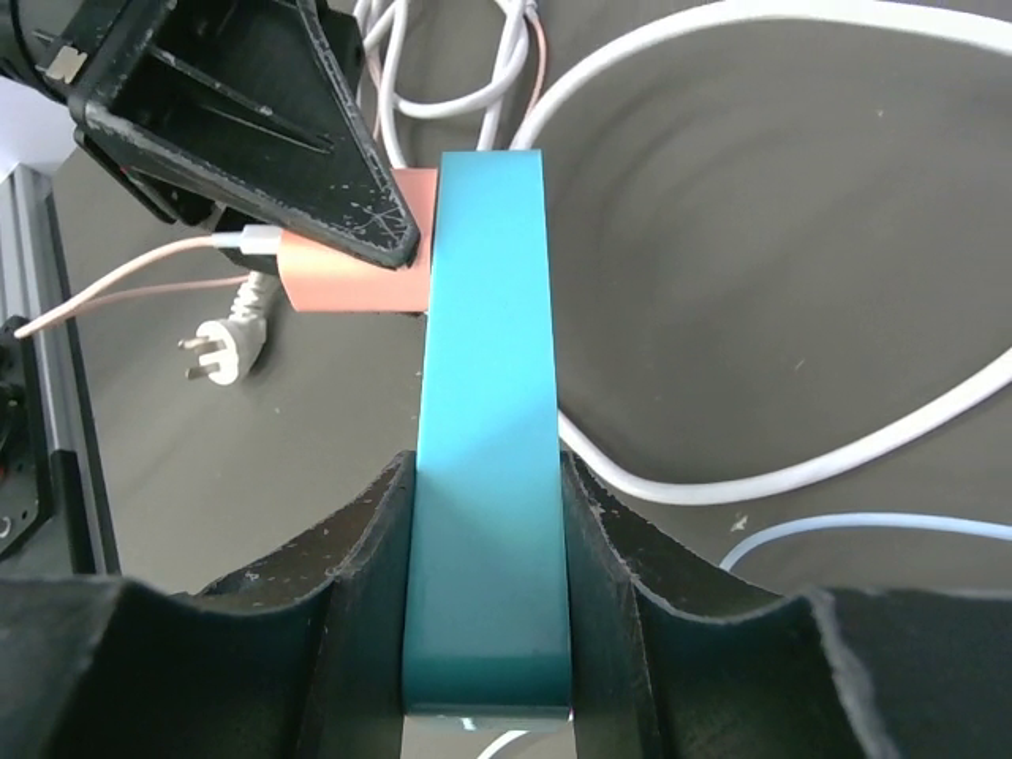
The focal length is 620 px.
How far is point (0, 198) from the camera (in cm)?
57.7
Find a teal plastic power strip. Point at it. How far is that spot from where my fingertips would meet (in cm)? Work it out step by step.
Where the fingertips would meet: pixel (490, 468), depth ≈ 14.9 cm
Teal plastic power strip: pixel (486, 636), depth ≈ 11.0 cm
Ahead = object depth - fingertip depth = 11.0 - 14.9 = -3.9 cm
Right of the fingertips ≈ 0.0 cm
Down from the fingertips ≈ 2.5 cm
Total distance = √(ahead² + right² + down²) = √((-3.9)² + 0.0² + 2.5²) = 4.6 cm
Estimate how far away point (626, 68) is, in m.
0.276
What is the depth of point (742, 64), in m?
0.249
